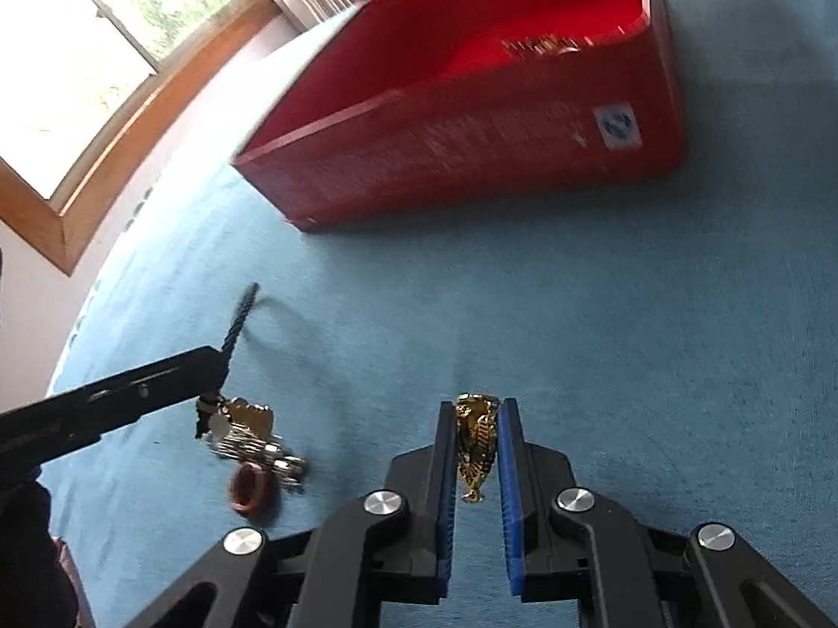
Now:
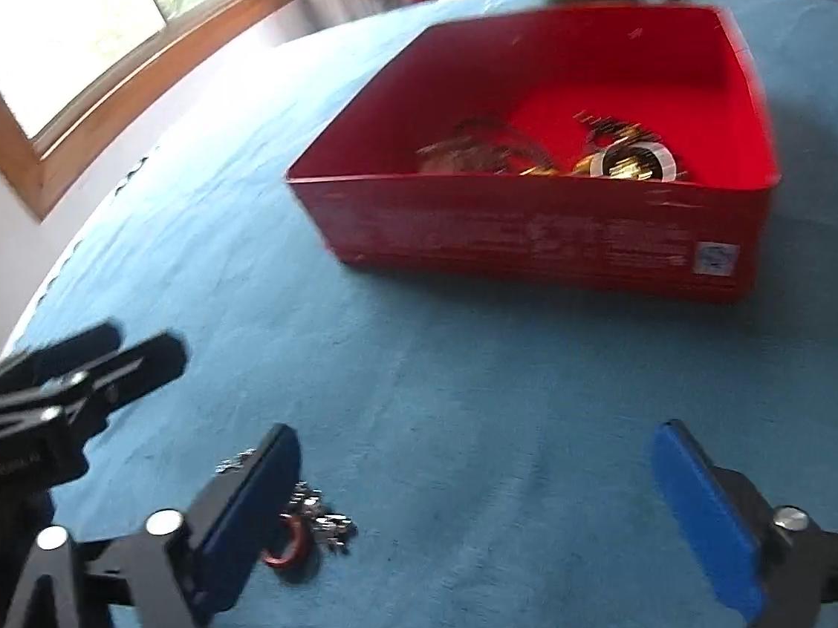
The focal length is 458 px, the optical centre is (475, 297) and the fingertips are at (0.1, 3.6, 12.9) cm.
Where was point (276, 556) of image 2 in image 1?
[244, 503]
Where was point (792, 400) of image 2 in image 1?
[743, 264]
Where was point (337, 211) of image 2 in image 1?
[277, 180]
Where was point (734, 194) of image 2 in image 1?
[603, 48]
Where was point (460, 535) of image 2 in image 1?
[392, 456]
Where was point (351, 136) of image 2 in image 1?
[294, 114]
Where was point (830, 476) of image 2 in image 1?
[800, 337]
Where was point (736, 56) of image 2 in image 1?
out of view
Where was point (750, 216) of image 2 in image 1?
[633, 68]
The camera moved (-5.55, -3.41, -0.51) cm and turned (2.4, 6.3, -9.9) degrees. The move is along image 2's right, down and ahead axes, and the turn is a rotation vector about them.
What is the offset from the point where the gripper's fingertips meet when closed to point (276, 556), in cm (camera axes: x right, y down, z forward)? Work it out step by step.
Same point in image 1: (244, 503)
Lens distortion: too large to triangulate
Depth by eye ≈ 17.2 cm
Right of the camera ≈ -9.2 cm
Down from the camera ≈ 11.9 cm
Offset = (right, down, depth) − fingertips = (-9.2, 11.9, 17.2) − (0.1, 3.6, 12.9) = (-9.3, 8.3, 4.3) cm
If I closed now, would that point be between the fingertips? no
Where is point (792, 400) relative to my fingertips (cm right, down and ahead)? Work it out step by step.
Same point in image 1: (743, 264)
Lens distortion: too large to triangulate
Depth by eye ≈ 15.7 cm
Right of the camera ≈ 13.4 cm
Down from the camera ≈ 4.4 cm
Offset = (right, down, depth) − fingertips = (13.4, 4.4, 15.7) − (0.1, 3.6, 12.9) = (13.3, 0.8, 2.8) cm
If I closed now, would that point be between the fingertips? no
